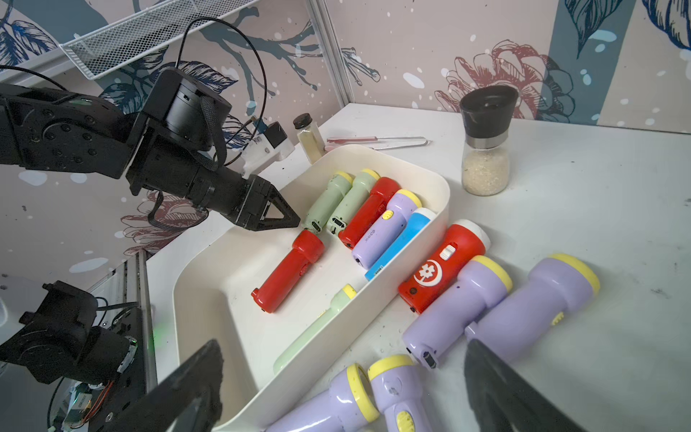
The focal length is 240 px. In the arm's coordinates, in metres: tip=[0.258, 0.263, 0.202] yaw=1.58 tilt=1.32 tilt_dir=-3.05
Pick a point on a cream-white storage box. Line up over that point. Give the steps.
Cream-white storage box: at (441, 187)
Spot straight below the gripper: below the image
Error right in the image ≈ 0.092 m
Error up in the image ≈ 0.216 m
Image right, in the arm's axes = (cos(yaw), sin(yaw)) = (cos(1.58), sin(1.58)) = (-0.009, 1.000)
Image up, in the arm's axes = (-sin(yaw), cos(yaw)) = (-1.000, -0.009)
Move = error right × image right + error up × image up = 0.092 × (-0.009, 1.000) + 0.216 × (-1.000, -0.009) = (-0.217, 0.090) m
Goal = tip + move = (0.258, 0.263) + (-0.217, 0.090) = (0.041, 0.353) m
Length of the move = √((-0.217)² + 0.090²) = 0.235 m
Lined up before the move (within 0.02 m)? 0.235 ≥ 0.02, so no
